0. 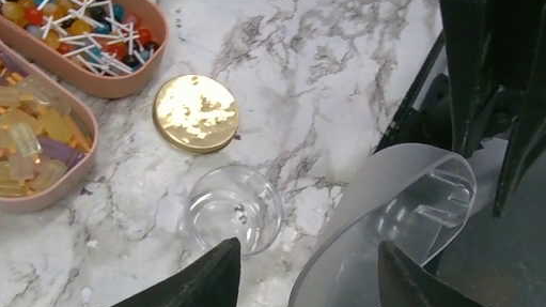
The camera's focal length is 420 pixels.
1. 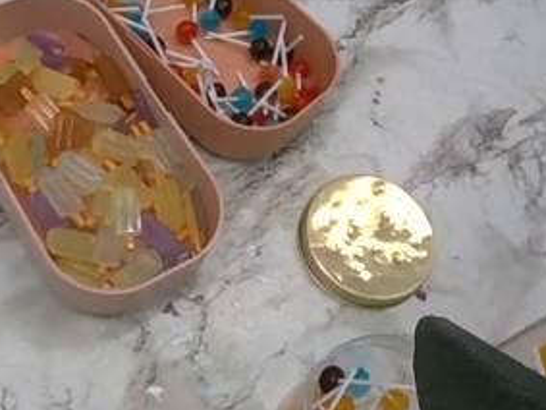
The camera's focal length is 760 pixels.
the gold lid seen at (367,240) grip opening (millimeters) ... 85
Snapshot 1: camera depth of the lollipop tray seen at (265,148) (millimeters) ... 454
